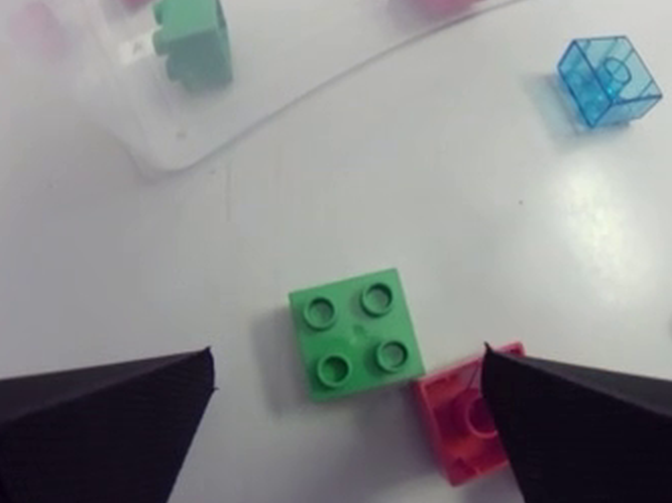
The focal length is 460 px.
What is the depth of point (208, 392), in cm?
11.1
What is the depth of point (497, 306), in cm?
14.4
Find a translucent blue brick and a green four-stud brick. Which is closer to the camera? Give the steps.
Translucent blue brick: at (608, 79), depth ≈ 14.6 cm
Green four-stud brick: at (356, 336), depth ≈ 12.3 cm
Depths: 12.3 < 14.6
Closer: green four-stud brick
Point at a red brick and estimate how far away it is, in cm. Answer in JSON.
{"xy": [465, 421], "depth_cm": 11.3}
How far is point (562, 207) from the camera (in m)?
0.154
